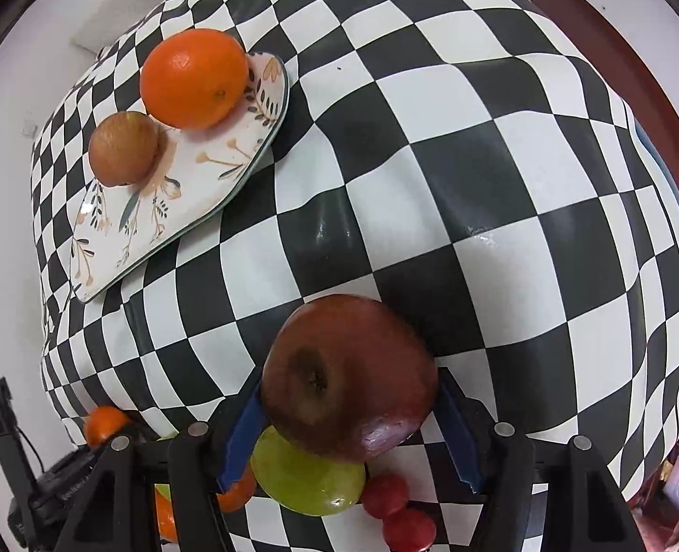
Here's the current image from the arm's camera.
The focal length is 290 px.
The camera is separated from pixel (x=239, y=344) by 5.6 inches.
Pixel (x=186, y=215) sits 6.8 inches from the camera.
Measured from the camera, the farther of pixel (x=406, y=385) and pixel (x=208, y=77) is pixel (x=208, y=77).
